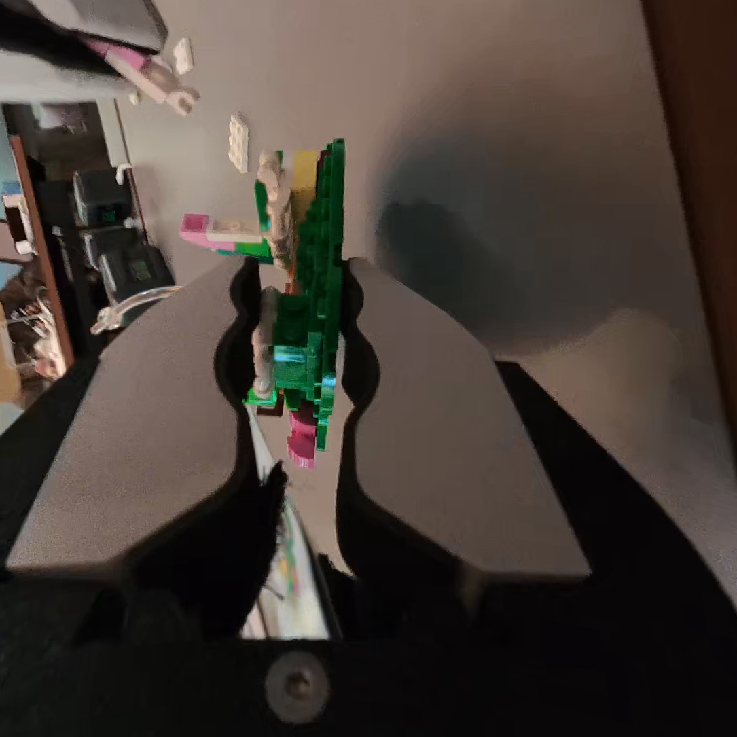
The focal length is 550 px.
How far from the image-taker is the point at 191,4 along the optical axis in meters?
0.276

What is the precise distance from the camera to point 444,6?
129 millimetres

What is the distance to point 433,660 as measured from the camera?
5.6 centimetres

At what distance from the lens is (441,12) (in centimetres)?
13.0

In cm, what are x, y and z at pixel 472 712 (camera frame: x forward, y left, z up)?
(5.4, -0.8, -2.9)

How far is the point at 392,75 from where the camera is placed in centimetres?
15.2

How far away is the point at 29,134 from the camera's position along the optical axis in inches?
141.86

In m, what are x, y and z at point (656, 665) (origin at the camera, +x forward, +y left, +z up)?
(0.064, -0.027, -0.029)

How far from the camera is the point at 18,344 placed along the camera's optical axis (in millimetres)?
1621

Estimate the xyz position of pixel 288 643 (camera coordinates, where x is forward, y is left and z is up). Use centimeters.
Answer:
(5.5, 0.9, -2.6)

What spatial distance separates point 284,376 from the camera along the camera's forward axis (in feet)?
0.468

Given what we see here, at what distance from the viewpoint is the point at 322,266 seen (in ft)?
0.420
